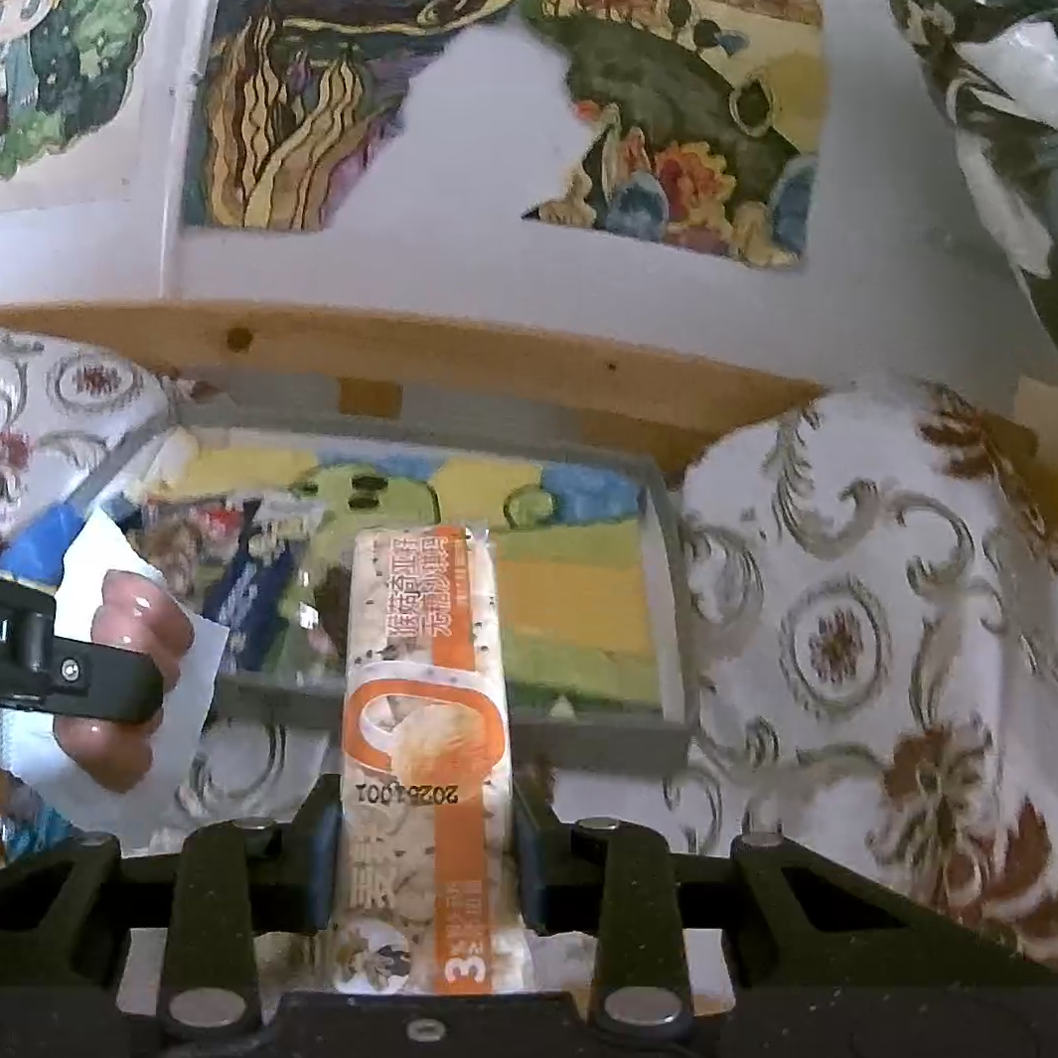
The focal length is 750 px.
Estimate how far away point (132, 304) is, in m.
0.534
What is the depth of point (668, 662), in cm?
35.3
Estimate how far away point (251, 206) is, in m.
0.550
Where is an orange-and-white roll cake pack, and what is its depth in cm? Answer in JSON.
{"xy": [426, 886], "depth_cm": 11.7}
